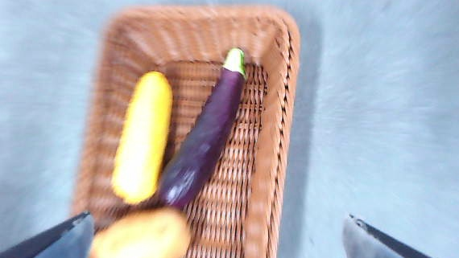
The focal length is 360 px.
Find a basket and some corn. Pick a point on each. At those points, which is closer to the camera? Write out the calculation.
Basket: pixel (277, 121), depth ≈ 31.1 cm
Corn: pixel (142, 148), depth ≈ 34.4 cm
Depths: 31.1 < 34.4
Answer: basket
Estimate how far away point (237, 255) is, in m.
0.360
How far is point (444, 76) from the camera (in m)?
0.360
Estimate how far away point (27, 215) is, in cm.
41.6
